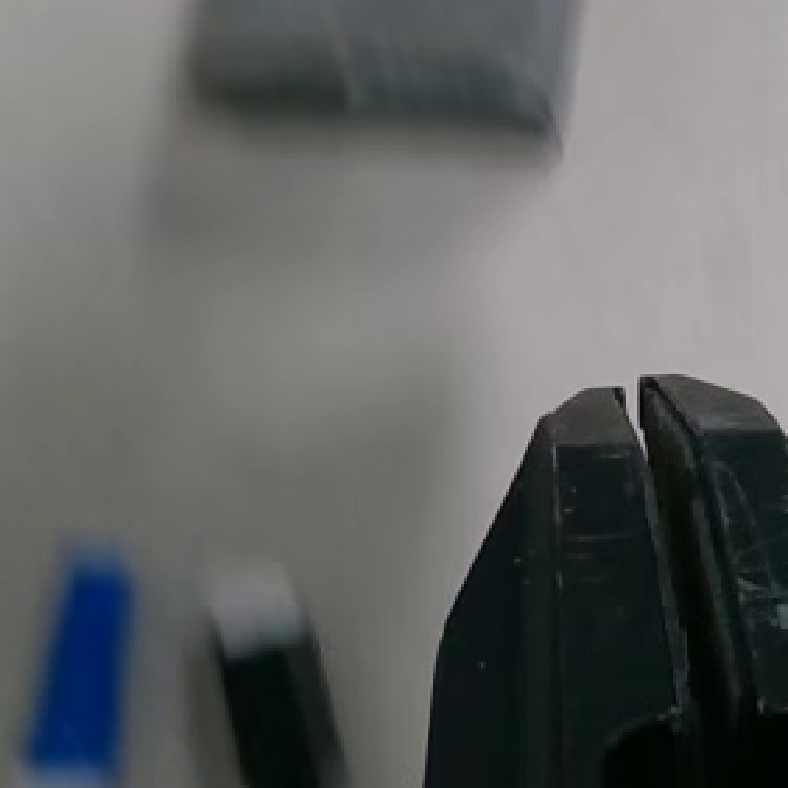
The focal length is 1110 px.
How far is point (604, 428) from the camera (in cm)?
8.4
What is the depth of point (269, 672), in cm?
15.5
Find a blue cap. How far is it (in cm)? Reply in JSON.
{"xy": [76, 727], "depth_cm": 14.7}
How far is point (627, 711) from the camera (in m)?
0.060
